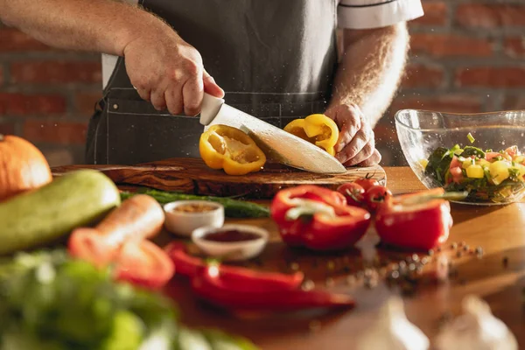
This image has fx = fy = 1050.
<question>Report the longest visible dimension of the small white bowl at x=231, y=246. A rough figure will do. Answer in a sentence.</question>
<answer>I make the small white bowl at x=231, y=246 about 7 cm.</answer>
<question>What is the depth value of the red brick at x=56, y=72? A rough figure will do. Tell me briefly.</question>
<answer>Approximately 195 cm.</answer>
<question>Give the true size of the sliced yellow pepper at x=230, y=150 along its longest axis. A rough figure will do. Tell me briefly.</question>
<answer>Best guess, 9 cm.</answer>
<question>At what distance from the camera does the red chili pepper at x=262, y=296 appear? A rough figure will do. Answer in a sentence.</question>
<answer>The red chili pepper at x=262, y=296 sits about 90 cm away.</answer>
